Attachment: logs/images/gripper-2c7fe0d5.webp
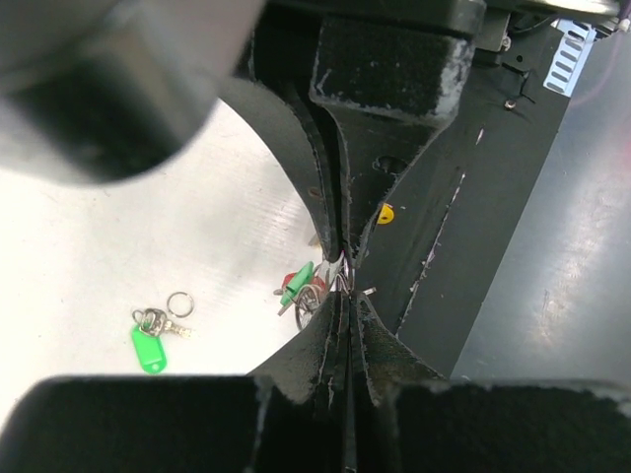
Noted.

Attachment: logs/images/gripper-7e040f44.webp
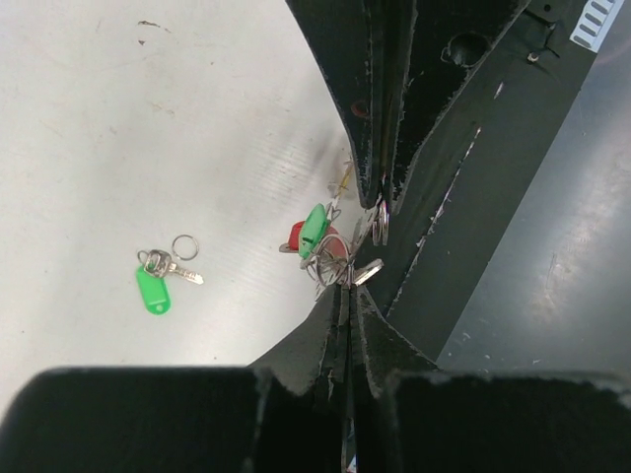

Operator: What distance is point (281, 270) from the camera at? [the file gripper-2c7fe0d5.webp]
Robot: 0.400 m
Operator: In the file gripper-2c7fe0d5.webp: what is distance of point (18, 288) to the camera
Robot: 0.405 m
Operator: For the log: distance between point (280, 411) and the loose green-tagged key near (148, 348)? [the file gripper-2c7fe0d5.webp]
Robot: 0.401 m
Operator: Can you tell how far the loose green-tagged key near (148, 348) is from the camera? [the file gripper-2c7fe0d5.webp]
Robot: 0.402 m
